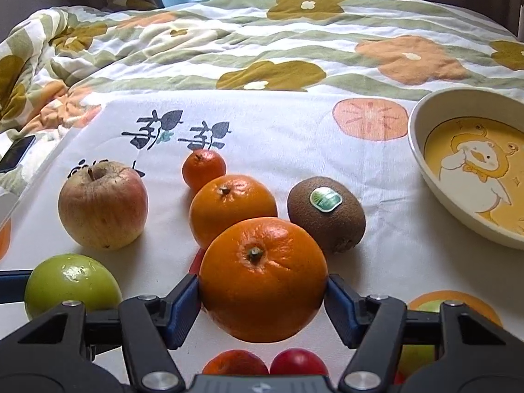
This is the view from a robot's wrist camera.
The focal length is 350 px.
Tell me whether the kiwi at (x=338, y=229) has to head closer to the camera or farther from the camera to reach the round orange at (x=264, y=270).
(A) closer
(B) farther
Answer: (A) closer
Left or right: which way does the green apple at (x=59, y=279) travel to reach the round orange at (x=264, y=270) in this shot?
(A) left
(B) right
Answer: (B) right
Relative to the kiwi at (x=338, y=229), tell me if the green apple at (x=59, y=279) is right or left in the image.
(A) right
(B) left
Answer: (B) left
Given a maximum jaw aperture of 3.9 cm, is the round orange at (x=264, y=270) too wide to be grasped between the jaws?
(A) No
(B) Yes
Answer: (B) Yes
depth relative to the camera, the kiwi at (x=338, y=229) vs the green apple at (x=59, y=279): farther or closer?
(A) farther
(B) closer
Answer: (A) farther
